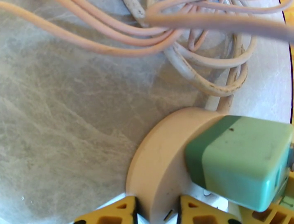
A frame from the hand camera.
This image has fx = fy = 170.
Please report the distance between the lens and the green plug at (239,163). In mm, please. 58
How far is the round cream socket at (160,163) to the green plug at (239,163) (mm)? 39
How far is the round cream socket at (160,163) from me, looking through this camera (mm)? 83
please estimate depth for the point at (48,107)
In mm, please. 70
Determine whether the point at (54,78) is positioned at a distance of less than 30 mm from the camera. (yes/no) No.
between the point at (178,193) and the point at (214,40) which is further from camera point at (214,40)
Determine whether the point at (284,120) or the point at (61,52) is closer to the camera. point at (61,52)
